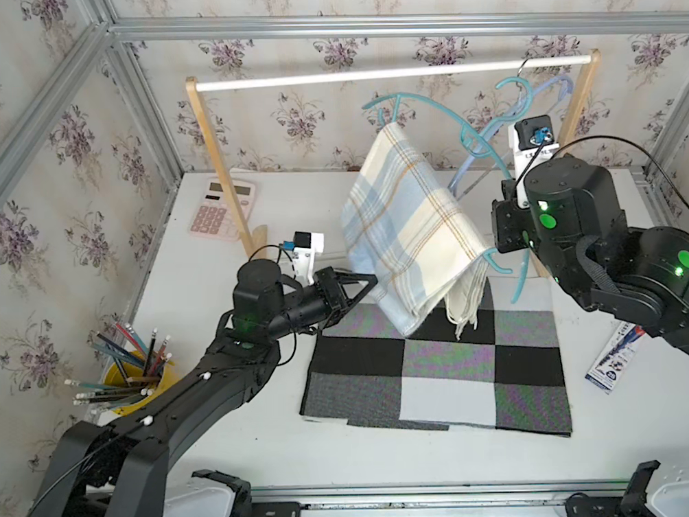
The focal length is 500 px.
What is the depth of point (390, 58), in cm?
105.3
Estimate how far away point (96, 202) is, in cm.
95.9
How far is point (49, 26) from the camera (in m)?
0.827
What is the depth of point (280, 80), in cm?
72.7
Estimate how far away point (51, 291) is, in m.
0.841
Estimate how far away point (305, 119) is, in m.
1.168
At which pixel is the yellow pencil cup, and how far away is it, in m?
(120, 367), 0.802 m
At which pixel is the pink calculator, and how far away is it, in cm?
(213, 217), 111.7 cm
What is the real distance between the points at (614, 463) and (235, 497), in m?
0.597
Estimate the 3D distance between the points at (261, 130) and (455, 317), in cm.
68.6
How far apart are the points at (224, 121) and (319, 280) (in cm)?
61.7
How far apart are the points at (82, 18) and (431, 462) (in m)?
0.997
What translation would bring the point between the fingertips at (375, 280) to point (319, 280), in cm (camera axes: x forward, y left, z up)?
-7.9, 7.6, 1.0
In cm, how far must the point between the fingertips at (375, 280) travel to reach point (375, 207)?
11.7
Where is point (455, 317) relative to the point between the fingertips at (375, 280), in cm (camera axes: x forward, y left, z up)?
-1.6, -12.7, -5.6
